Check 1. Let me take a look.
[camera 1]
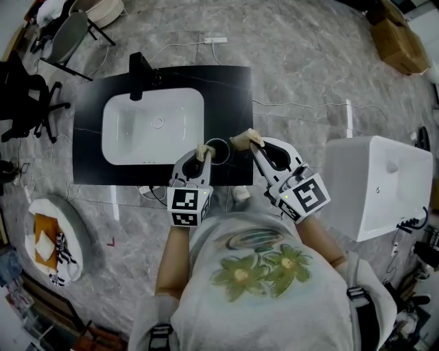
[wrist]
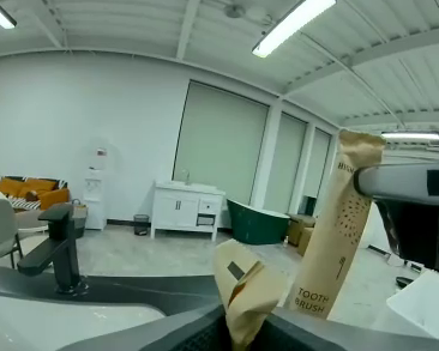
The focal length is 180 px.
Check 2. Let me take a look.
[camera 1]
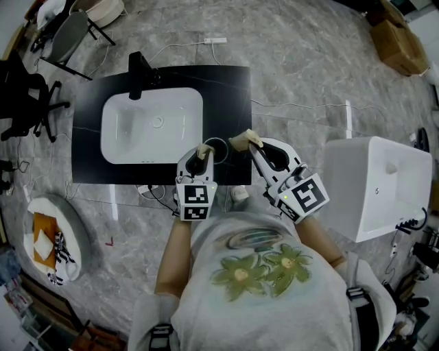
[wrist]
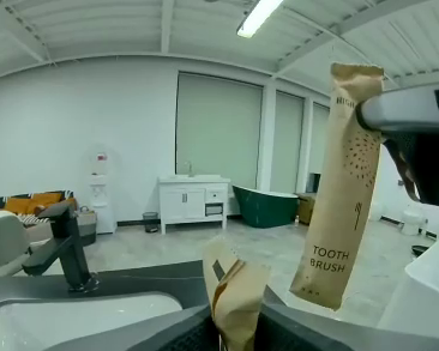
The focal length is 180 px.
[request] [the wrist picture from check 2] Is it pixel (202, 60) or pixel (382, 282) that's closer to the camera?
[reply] pixel (382, 282)
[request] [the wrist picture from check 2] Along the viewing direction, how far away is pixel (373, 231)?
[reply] 2.94 m
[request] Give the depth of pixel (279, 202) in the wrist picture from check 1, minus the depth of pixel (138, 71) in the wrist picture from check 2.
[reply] 1.19 m
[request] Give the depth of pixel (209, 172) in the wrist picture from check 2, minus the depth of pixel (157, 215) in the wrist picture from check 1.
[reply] 0.91 m
